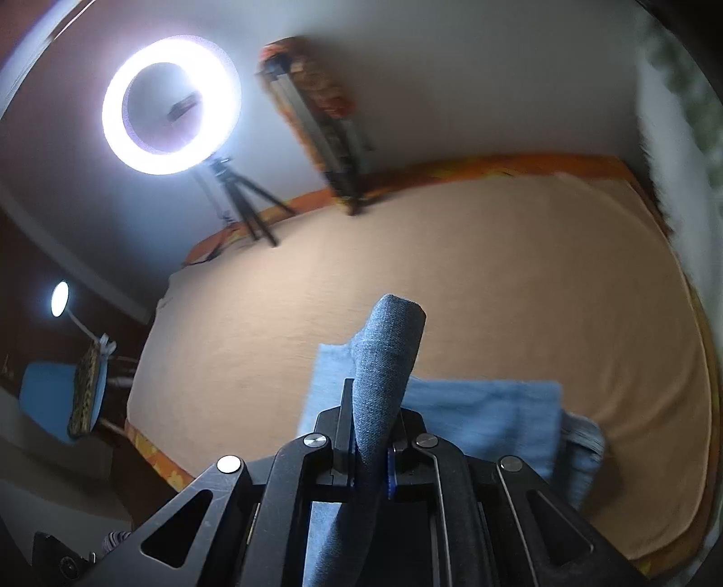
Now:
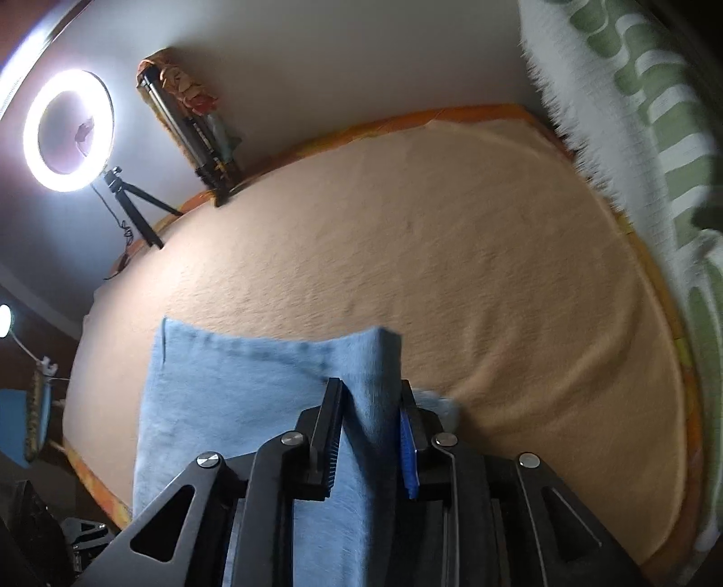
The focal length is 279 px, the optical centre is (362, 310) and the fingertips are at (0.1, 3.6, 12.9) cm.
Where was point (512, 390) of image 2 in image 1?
[624, 416]
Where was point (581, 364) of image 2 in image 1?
[659, 403]
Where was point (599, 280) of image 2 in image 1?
[676, 344]
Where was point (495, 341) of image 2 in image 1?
[619, 383]
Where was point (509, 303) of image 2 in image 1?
[627, 357]
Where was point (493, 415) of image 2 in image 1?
[614, 431]
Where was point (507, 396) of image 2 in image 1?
[622, 420]
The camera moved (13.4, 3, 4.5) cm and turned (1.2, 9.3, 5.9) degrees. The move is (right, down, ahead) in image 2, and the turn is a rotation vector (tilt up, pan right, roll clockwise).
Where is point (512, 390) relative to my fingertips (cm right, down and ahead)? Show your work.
Match in image 1: (624, 416)
Lens distortion: too large to triangulate
Depth by eye: about 14.5 cm
Right of the camera: about 9.0 cm
Down from the camera: about 4.8 cm
From the fingertips = (right, down, depth) - fingertips = (9.0, 4.8, 14.5) - (0.1, 3.6, 12.9) = (8.9, 1.2, 1.6) cm
Is that point where the fingertips would close? no
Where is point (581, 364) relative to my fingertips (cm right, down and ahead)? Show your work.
Match in image 1: (659, 403)
Lens distortion: too large to triangulate
Depth by eye: about 13.4 cm
Right of the camera: about 13.9 cm
Down from the camera: about 3.5 cm
From the fingertips = (right, down, depth) - fingertips = (13.9, 3.5, 13.4) - (0.1, 3.6, 12.9) = (13.8, -0.1, 0.5) cm
Is that point where the fingertips would close? no
